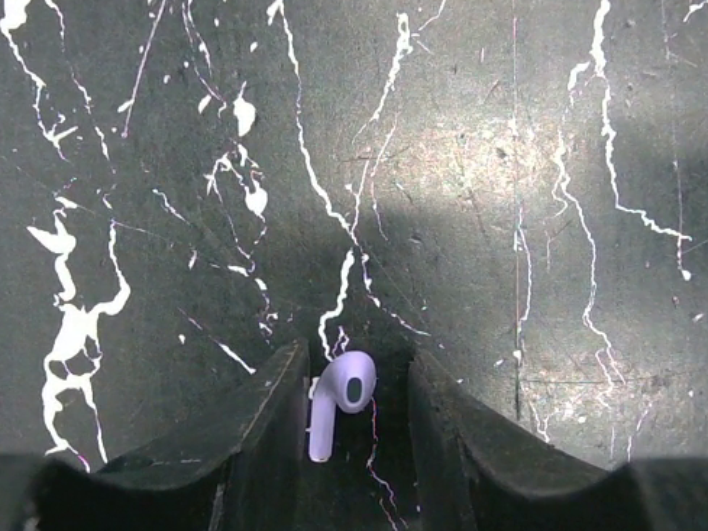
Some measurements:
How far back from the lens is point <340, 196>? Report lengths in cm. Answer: 14.9
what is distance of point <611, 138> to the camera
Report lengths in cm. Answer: 14.3
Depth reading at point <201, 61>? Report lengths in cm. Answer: 15.0
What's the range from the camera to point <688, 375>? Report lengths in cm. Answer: 14.6
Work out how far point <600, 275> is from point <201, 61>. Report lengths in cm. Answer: 11.7
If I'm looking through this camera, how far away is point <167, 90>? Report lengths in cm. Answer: 15.1
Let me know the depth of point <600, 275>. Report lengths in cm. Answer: 14.6
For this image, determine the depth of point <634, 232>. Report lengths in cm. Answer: 14.4
